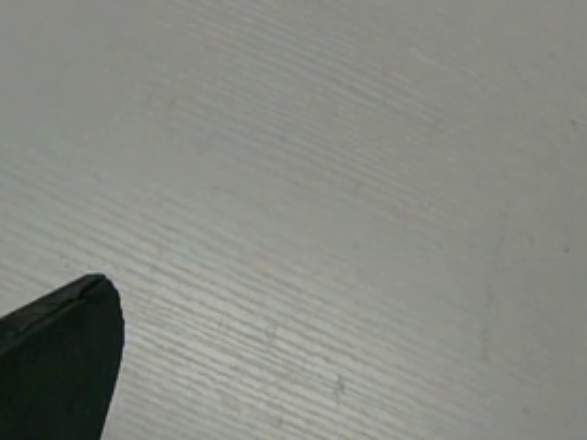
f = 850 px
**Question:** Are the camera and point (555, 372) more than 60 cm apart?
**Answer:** no

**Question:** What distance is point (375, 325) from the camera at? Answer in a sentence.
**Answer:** It's roughly 32.8 cm from the lens.

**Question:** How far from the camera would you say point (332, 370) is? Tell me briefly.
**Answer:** Maybe 32.0 cm.

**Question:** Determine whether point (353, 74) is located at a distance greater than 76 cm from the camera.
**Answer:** no

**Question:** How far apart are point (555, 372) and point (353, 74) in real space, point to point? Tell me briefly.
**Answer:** Estimated: 15.0 cm.

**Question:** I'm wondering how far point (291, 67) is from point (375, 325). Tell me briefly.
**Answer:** roughly 11.0 cm

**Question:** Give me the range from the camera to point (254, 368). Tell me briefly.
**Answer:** 31.3 cm.

